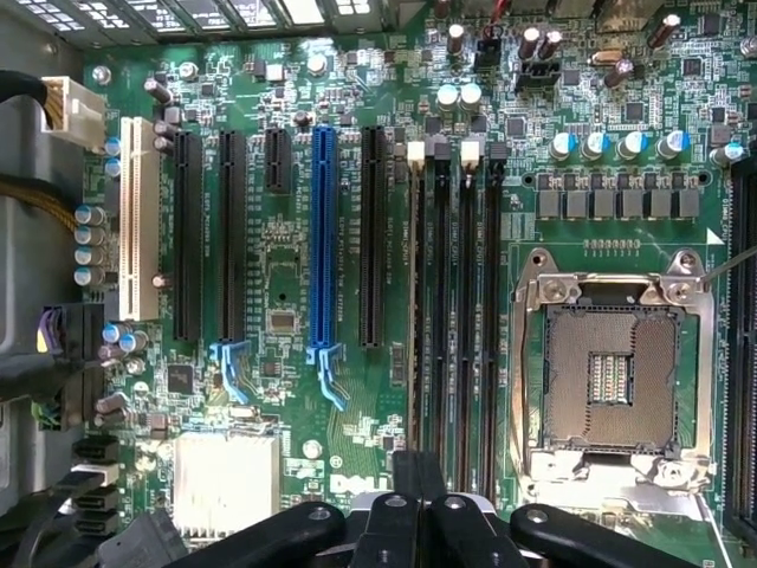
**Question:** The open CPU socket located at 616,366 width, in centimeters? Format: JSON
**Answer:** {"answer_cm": 7.7}

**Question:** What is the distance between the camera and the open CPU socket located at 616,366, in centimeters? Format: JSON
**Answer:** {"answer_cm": 18.6}

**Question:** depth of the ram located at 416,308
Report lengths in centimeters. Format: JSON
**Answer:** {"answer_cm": 19.4}

